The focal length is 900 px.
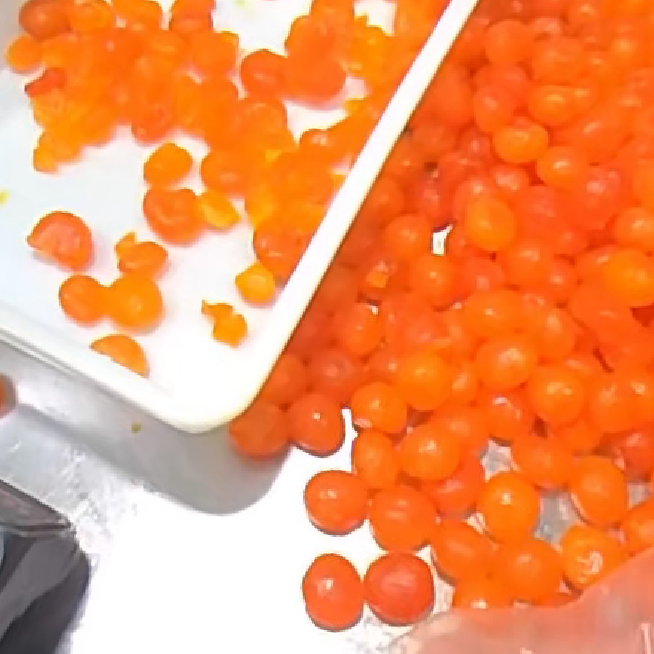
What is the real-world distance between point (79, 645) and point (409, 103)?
1.021ft

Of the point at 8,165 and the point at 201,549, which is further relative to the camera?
the point at 8,165

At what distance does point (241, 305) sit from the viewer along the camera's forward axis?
0.502 metres

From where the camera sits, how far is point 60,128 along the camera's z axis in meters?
0.550

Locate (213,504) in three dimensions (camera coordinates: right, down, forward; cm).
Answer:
(-5.9, 9.1, 46.9)

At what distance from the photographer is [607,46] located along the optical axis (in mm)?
599

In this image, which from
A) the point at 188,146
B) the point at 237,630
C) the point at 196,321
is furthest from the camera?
the point at 188,146

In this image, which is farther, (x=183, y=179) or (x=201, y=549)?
(x=183, y=179)

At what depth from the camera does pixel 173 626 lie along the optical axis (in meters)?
0.435

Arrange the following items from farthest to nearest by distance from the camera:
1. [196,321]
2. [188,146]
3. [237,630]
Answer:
[188,146]
[196,321]
[237,630]

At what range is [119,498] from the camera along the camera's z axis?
461 millimetres

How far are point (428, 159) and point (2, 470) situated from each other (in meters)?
0.308

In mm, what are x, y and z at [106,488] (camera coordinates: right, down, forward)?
(-113, 82, 462)

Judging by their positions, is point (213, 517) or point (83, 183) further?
point (83, 183)

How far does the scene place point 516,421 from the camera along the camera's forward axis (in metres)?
0.482

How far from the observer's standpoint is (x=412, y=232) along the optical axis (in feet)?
1.739

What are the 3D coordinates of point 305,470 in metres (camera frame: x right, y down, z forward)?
(-0.012, 0.074, 0.475)

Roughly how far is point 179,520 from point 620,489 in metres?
0.219

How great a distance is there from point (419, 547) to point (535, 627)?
73 millimetres

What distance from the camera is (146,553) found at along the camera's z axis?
0.451 m

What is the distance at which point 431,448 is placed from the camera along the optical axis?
1.472 feet

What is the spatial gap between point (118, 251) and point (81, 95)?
0.379 ft

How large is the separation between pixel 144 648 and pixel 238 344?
6.31 inches
